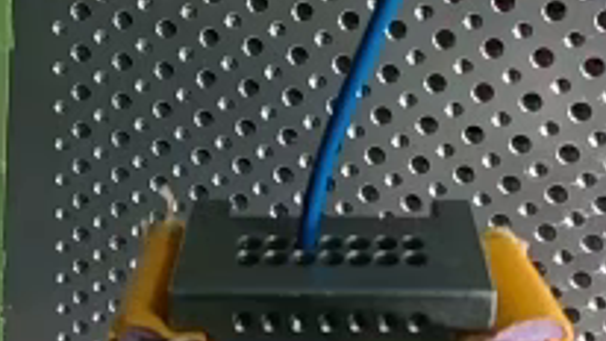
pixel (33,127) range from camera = 430 mm
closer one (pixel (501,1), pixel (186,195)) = pixel (501,1)
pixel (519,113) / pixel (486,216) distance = 53 mm
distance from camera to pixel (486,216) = 396 mm
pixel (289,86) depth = 387 mm
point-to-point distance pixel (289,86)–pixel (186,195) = 81 mm
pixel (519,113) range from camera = 369 mm
